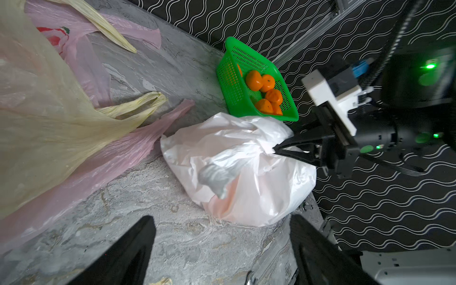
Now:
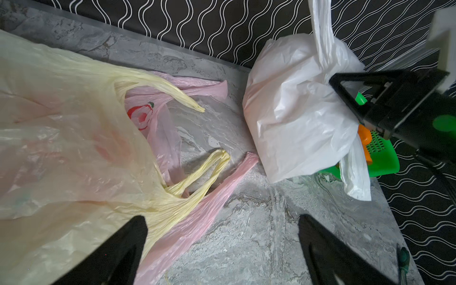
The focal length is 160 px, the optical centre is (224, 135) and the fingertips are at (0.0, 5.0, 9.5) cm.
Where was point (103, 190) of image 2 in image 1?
[3, 94]
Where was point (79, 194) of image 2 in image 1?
out of view
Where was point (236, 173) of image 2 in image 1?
[174, 111]
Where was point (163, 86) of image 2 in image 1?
[79, 4]
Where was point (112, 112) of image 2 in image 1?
[6, 15]
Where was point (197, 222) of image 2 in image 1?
[134, 144]
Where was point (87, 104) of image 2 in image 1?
out of view
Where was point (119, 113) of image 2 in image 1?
[17, 18]
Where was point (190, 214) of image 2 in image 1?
[126, 139]
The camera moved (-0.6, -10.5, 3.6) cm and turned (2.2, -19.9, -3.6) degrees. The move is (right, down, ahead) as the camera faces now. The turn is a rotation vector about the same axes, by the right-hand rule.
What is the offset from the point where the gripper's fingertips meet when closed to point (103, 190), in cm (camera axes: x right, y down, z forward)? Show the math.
Same point in image 1: (3, 94)
Lens distortion: small
Corrected for the turn = (3, 94) rotated by (-2.2, 19.9, 3.6) degrees = (118, 103)
Parallax in y = 103 - 190 = -87 px
Pixels from centre = 103 - 135 = -32 px
Depth = (focal length * move down - pixels from centre * move ahead) / parallax = (160 * (-10.5) - (-32) * 3.6) / (-87) = (-1680 - (-115.2)) / (-87) = -1564.8 / (-87) = 18.0 cm
Right of the camera ≈ -13.7 cm
Down from the camera ≈ 5.9 cm
From the fingertips = (right, down, depth) - fingertips = (-13.7, 5.9, 18.0) - (0.0, 5.0, 9.5) = (-13.7, 0.9, 8.5) cm
Between the fingers? no
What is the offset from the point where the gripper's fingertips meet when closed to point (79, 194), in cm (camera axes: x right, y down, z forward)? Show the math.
Same point in image 1: out of view, so can't triangulate
Depth ≈ 17.5 cm
Right of the camera ≈ -16.0 cm
Down from the camera ≈ 6.1 cm
From the fingertips = (right, down, depth) - fingertips = (-16.0, 6.1, 17.5) - (0.0, 5.0, 9.5) = (-16.0, 1.1, 8.0) cm
Between the fingers? no
